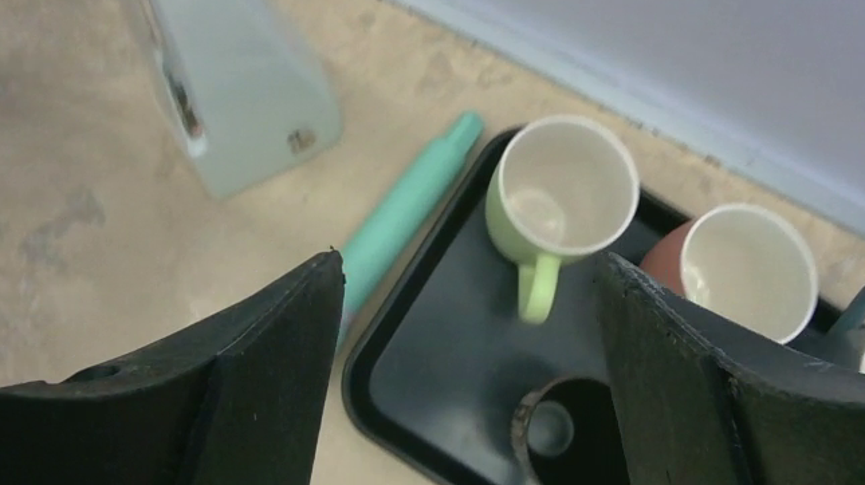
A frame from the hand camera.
<question>To come in line with the gripper, should the yellow mug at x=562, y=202 be moved right or left in this photo?</question>
<answer>left</answer>
<question>Is the black tray at x=447, y=361 inside the sphere of radius 20 cm centered on the gripper fingertips?</question>
<answer>nope</answer>
<question>Up or down in the image: which way must the black tray at x=447, y=361 move to reach the yellow mug?</question>
<answer>up</answer>
